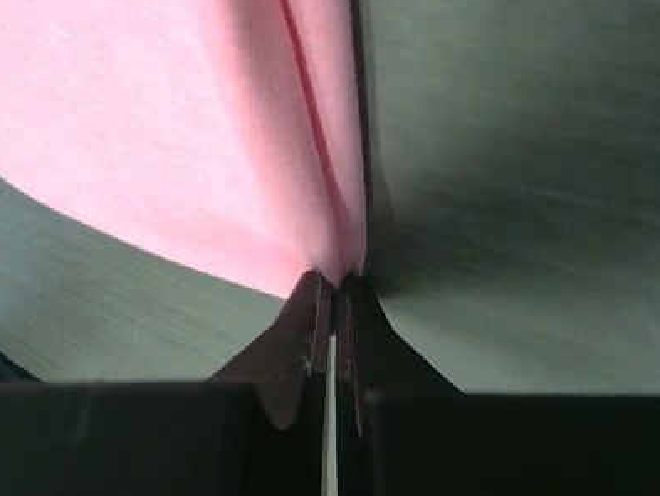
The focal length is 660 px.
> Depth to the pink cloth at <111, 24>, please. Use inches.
Approximately 5.3in.
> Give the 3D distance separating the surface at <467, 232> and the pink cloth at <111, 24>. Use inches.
Approximately 3.3in.
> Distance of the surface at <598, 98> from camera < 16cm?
Yes.
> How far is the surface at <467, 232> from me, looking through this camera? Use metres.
Approximately 0.121m.
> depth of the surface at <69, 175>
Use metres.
Approximately 0.190m.
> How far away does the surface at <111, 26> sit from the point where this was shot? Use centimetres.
Approximately 13.6cm.
